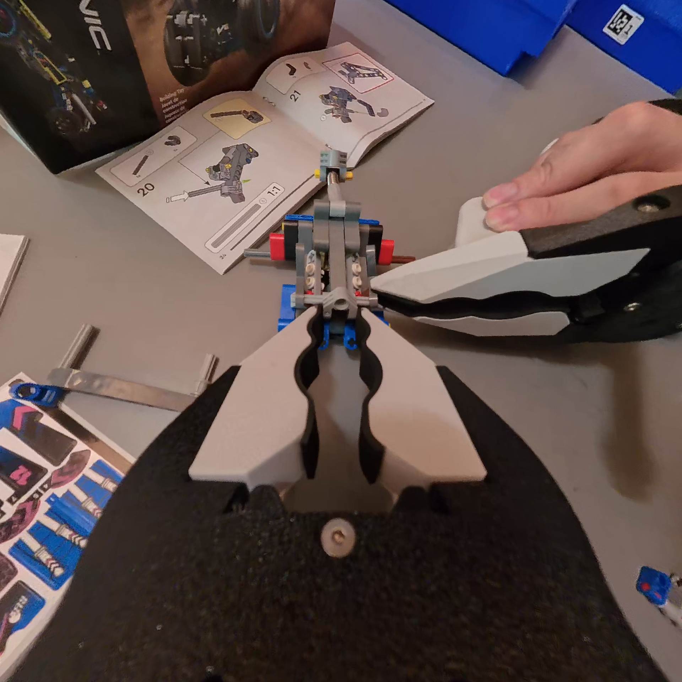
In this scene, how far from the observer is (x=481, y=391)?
0.176 m

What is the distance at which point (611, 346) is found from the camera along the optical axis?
0.211 m

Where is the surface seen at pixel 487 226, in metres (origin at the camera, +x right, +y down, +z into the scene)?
(0.069, -0.054, 0.134)

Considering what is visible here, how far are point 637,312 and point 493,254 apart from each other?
78mm

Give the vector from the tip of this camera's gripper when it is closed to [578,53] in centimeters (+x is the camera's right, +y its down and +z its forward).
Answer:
(31.6, -36.9, 22.8)

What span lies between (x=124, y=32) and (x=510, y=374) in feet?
0.927

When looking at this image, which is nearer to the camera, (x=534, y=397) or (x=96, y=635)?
(x=96, y=635)

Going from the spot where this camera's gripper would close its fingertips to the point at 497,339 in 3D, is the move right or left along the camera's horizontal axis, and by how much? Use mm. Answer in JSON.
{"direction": "right", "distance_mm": 105}

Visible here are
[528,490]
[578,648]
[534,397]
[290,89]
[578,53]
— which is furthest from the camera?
[578,53]

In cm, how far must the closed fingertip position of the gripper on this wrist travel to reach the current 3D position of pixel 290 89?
19.9

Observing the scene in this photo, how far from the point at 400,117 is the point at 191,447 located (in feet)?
0.963

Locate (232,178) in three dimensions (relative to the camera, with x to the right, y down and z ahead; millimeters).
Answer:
(-71, -106, 186)

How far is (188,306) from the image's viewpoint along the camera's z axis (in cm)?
15.8

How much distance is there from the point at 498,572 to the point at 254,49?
30.7 cm

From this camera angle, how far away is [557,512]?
5.8cm

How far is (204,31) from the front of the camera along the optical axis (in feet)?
0.559

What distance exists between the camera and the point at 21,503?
116 mm

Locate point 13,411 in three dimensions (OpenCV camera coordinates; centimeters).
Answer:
(-14.4, 3.1, 12.6)

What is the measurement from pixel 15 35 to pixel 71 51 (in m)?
0.020

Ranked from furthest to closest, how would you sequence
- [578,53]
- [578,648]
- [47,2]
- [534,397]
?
[578,53] > [534,397] > [47,2] > [578,648]

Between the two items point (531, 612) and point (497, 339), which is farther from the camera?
point (497, 339)

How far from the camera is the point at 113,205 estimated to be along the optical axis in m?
0.170

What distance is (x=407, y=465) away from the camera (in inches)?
2.59

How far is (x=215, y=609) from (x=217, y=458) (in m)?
0.030

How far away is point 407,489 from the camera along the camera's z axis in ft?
0.199

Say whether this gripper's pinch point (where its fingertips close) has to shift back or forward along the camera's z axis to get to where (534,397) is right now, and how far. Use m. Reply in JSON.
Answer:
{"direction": "forward", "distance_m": 0.030}

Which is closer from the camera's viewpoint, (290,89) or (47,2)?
(47,2)
